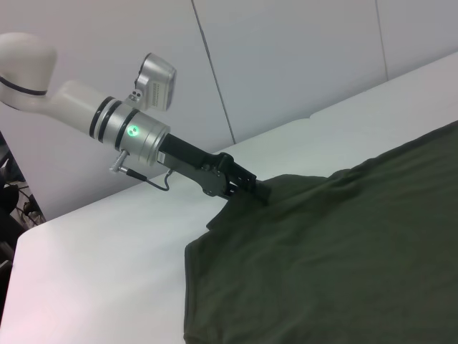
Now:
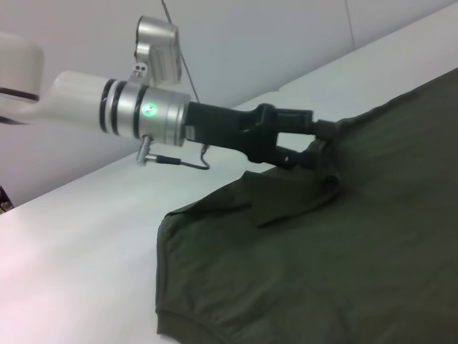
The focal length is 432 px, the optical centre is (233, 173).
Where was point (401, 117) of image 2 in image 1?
[435, 151]
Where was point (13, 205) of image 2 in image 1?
[45, 216]
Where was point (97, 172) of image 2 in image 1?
[127, 189]
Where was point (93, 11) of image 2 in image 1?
[133, 35]
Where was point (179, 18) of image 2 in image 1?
[215, 44]
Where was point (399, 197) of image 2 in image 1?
[433, 235]
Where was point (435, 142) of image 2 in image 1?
out of view
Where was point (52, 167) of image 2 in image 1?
[84, 182]
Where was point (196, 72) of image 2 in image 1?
[228, 95]
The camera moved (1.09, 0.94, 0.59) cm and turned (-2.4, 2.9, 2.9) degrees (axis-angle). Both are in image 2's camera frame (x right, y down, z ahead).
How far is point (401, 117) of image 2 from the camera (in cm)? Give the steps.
Same point in image 1: (435, 151)
Lens distortion: small
With the camera's turn undone = (435, 151) rotated by (2.4, -2.9, -2.9) degrees = (408, 124)
Shift in x = 408 − 401 = 7 px, too small to triangulate
Depth by eye ≈ 59.3 cm
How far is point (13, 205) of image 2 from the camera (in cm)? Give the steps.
Same point in image 1: (45, 216)
Lens distortion: small
With the camera's turn undone = (45, 216) rotated by (2.4, -2.9, -2.9) degrees = (21, 209)
Shift in x = 21 − 13 = 8 px, too small to triangulate
Depth by eye ≈ 81.2 cm
